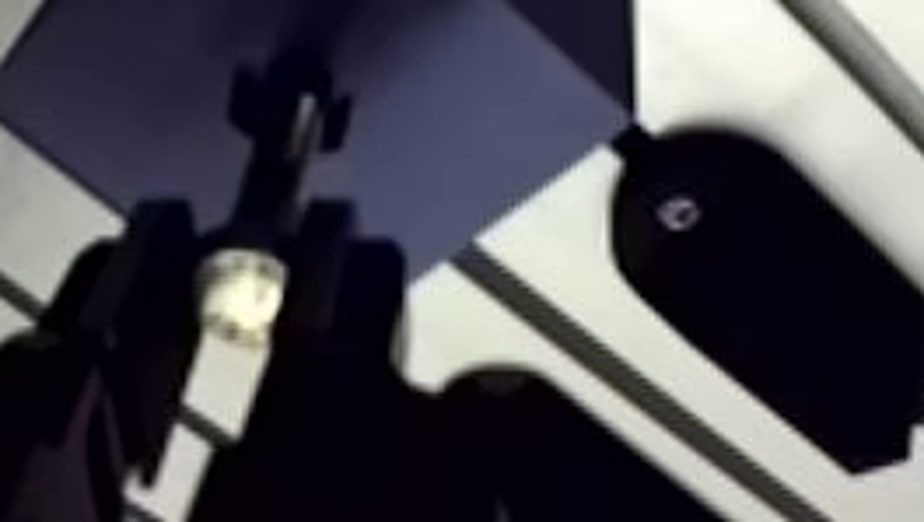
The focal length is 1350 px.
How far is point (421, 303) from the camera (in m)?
0.320
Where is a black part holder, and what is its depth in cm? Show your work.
Pixel: (778, 285)
Opposite edges: (707, 358), (844, 212)
Size in pixels = sqrt((844 - 707)**2 + (358 - 212)**2) = 200 px
Real size ~ 4.4 cm
Depth = focal length * real size / size in pixels = 1350 * 4.4 / 200 = 29.7 cm
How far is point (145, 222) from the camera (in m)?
0.165
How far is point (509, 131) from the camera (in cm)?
20.2
